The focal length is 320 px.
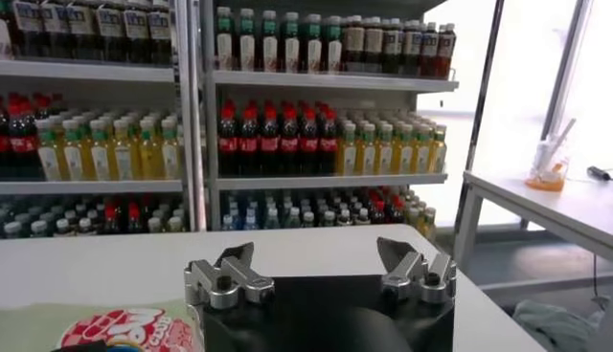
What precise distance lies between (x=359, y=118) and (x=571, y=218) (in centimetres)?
75.7

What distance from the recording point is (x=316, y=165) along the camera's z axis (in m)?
1.166

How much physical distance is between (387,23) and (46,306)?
1150mm

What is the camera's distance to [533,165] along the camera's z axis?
3.212 feet

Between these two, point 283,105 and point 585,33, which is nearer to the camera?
point 283,105

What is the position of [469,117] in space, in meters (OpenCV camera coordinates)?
(0.891, -0.350, 1.762)

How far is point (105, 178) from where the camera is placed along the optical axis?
103.1cm

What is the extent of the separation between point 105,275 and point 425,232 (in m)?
1.134

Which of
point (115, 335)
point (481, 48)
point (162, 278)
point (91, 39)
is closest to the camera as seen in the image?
point (115, 335)

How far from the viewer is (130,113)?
3.713 feet

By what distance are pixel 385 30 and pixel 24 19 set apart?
1.098 metres

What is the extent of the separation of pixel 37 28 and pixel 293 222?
98.0 centimetres

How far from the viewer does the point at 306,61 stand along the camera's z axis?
3.583 feet

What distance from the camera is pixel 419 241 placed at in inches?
23.51

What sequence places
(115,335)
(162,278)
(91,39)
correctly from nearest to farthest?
(115,335) < (162,278) < (91,39)

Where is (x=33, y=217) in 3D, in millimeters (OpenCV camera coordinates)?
(-972, 132, 1104)

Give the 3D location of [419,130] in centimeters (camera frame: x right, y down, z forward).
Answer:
(41.2, -18.6, 119.7)

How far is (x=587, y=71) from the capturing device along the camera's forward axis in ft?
6.302

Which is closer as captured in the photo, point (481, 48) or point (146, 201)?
point (146, 201)

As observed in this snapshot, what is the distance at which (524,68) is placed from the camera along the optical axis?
183.2cm

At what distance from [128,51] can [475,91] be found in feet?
5.403

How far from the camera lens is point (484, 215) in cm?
215.5

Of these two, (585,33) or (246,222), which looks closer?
(246,222)
